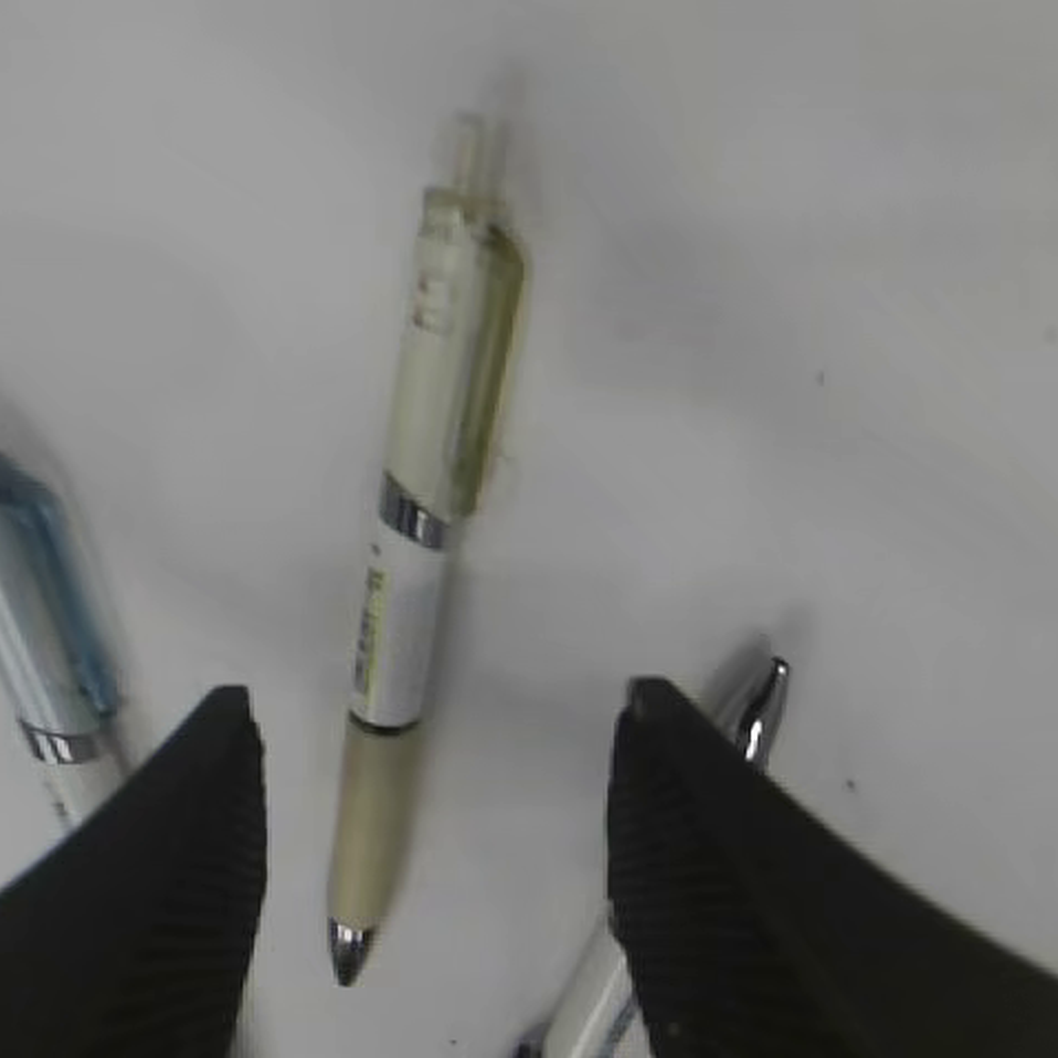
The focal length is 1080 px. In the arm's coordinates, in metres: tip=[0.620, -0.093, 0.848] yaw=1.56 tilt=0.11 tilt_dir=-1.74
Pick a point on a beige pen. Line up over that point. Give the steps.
Beige pen: at (416, 593)
Where the gripper would land: (456, 538)
Gap right in the image ≈ -0.006 m
Gap up in the image ≈ -0.009 m
Image right, in the arm's axes = (cos(yaw), sin(yaw)) = (cos(1.56), sin(1.56)) = (0.011, 1.000)
Image up, in the arm's axes = (-sin(yaw), cos(yaw)) = (-1.000, 0.011)
Move = gap right × image right + gap up × image up = -0.006 × (0.011, 1.000) + (-0.009) × (-1.000, 0.011) = (0.009, -0.006) m
Goal = tip + move = (0.620, -0.093) + (0.009, -0.006) = (0.629, -0.099) m
Distance to move = √(0.009² + (-0.006)²) = 0.011 m
Already lined up (within 0.02 m)? 0.011 < 0.02, so yes
